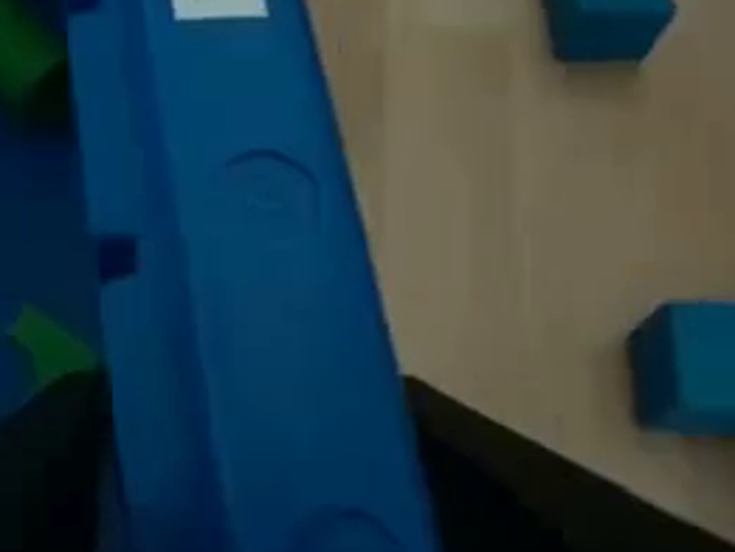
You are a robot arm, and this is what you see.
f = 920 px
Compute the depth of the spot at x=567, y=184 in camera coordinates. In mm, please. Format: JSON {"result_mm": 298}
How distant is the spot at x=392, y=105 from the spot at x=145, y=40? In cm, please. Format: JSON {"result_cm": 21.6}
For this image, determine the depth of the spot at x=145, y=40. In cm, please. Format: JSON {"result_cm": 8.8}
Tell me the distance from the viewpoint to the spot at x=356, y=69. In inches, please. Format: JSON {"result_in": 11.9}
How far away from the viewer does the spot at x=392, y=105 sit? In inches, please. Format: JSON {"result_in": 11.8}
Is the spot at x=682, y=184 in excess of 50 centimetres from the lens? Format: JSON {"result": false}
